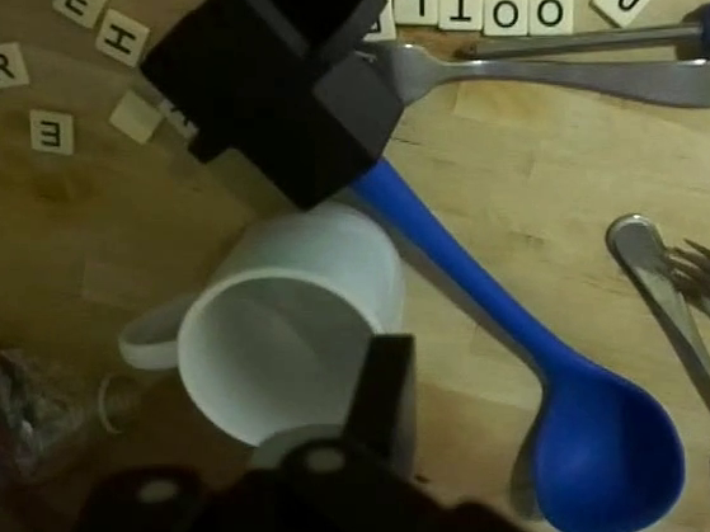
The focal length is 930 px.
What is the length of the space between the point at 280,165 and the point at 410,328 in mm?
119

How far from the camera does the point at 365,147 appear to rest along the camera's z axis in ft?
1.193

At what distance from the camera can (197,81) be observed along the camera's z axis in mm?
367

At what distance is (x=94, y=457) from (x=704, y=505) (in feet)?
1.050

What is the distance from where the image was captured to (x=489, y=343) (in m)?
0.453

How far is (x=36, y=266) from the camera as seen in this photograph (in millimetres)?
469

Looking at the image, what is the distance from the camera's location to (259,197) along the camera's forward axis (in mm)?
438

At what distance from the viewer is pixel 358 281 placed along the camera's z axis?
361 millimetres

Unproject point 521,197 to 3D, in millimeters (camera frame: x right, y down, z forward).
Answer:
(76, -31, 421)

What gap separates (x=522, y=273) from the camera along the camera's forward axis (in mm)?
437

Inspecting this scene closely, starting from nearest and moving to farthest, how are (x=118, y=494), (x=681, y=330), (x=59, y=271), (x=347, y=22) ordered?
(x=118, y=494) < (x=347, y=22) < (x=681, y=330) < (x=59, y=271)

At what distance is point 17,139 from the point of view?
0.443m

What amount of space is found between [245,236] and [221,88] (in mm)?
74

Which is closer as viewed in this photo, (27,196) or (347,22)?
(347,22)

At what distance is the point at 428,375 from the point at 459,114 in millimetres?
134

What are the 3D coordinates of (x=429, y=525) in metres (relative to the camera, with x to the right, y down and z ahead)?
(0.008, 0.027, 0.095)

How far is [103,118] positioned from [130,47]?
0.035 meters

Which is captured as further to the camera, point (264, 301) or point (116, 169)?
point (116, 169)

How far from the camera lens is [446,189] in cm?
42.5

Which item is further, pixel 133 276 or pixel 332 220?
pixel 133 276

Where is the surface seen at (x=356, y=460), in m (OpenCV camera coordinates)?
(0.000, 0.024, 0.117)

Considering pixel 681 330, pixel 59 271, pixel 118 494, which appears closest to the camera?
pixel 118 494

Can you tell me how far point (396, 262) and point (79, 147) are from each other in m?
0.151
